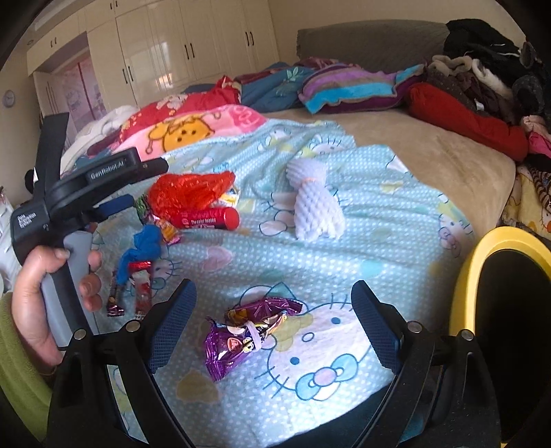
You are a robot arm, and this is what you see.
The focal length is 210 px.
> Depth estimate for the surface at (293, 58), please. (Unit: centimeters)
208.5
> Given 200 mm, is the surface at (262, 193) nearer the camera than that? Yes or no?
No
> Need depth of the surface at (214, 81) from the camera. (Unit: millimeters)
2158
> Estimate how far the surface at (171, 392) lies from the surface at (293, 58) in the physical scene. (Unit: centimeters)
304.1
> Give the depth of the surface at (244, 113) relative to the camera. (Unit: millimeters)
552
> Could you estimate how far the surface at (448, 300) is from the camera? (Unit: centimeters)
14.3
